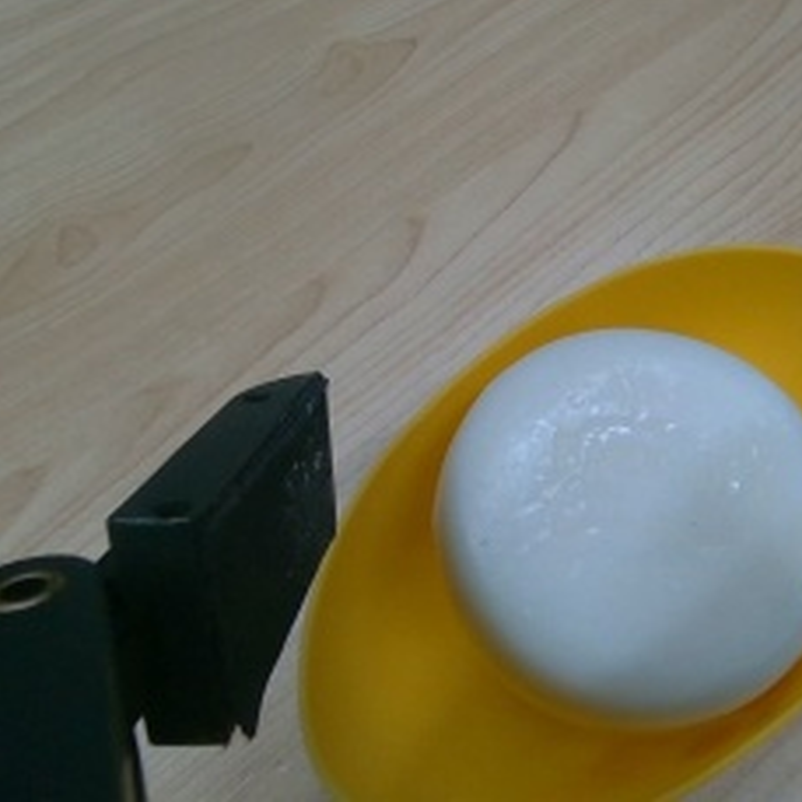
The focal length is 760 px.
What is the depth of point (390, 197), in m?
0.224
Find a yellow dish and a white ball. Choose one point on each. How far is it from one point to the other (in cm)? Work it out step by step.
Yellow dish: at (386, 660), depth: about 12.4 cm
White ball: at (639, 520), depth: about 11.3 cm
Difference in the image plane: about 4.7 cm
Depth difference = 12.4 - 11.3 = 1.1 cm
Total distance = sqrt(difference in the image plane^2 + depth difference^2) = sqrt(4.7^2 + 1.1^2) = 4.8 cm
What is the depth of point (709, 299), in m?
0.149
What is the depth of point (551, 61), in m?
0.250
